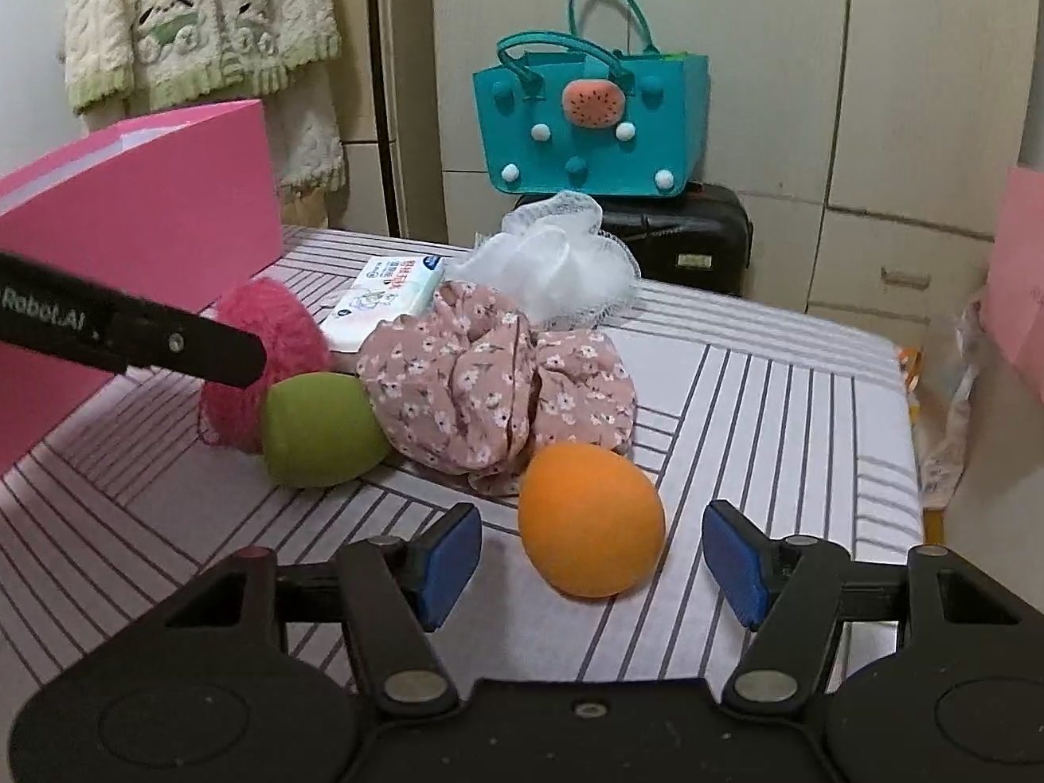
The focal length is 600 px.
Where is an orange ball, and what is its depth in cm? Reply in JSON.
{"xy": [589, 518], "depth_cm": 13.7}
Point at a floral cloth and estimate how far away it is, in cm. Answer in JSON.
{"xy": [486, 378], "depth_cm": 18.0}
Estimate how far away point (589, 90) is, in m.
0.71
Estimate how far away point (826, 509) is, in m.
0.19
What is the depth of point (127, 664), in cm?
4.7
